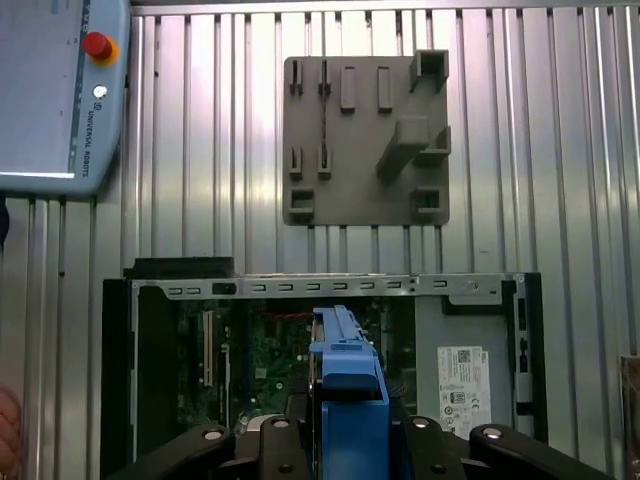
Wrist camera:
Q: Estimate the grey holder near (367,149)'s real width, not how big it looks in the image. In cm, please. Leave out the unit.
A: 20.2
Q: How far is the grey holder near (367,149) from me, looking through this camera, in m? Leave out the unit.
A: 0.498
